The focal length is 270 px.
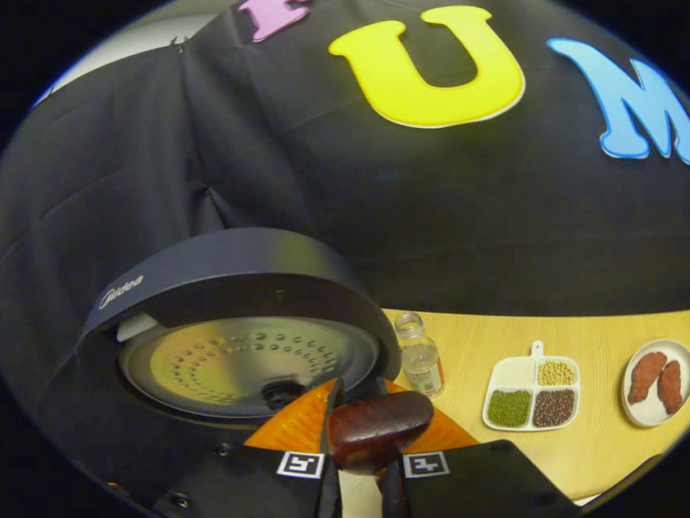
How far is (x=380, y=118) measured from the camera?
396mm

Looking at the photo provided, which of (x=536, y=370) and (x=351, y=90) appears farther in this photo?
(x=351, y=90)

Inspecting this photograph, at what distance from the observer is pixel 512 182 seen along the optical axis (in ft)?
1.167

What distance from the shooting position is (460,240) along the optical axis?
1.507 ft

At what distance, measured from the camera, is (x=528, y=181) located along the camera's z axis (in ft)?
1.110

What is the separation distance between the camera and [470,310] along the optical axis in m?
0.527

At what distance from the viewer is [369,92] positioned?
0.357 meters

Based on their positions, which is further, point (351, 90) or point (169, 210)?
point (169, 210)

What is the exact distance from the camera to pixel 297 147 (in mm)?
500

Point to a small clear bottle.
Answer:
[420, 364]

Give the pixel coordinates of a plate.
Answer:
(658, 372)

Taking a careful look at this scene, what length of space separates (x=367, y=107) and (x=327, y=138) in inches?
4.26

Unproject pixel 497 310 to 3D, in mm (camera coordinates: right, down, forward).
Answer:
(333, 125, 490)

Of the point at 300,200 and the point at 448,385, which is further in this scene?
the point at 300,200

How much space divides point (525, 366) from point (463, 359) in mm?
117

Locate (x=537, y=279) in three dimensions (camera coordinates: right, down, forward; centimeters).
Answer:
(37.6, 3.9, 41.0)

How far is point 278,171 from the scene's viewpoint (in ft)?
1.794

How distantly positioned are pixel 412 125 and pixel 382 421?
1.436 ft

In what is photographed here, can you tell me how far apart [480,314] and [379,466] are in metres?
0.542
